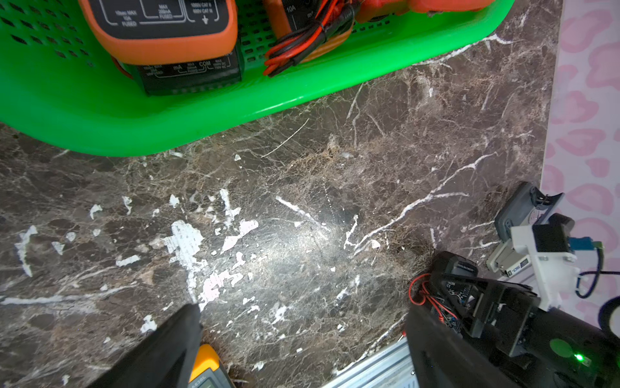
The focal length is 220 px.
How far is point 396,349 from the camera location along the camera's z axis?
0.371 meters

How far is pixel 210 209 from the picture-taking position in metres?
0.222

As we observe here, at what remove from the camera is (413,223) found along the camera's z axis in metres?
0.327

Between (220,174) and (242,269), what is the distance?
103 mm

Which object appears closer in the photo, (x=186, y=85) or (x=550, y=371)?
(x=186, y=85)

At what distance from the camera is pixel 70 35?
144 millimetres

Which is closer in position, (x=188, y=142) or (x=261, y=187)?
(x=188, y=142)

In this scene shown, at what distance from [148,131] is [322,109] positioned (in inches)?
6.90

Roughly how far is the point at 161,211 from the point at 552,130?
25.47 inches

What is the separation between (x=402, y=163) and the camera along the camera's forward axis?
297mm

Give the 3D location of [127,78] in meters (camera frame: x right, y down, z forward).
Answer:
(-0.133, -0.082, 0.165)

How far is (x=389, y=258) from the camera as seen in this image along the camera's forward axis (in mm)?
324

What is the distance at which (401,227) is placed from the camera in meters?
0.321

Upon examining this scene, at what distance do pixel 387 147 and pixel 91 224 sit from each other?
32.0cm

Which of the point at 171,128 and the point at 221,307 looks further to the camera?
the point at 221,307

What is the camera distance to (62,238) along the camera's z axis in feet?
0.606

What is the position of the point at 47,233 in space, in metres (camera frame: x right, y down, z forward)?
(-0.214, 0.031, 0.181)
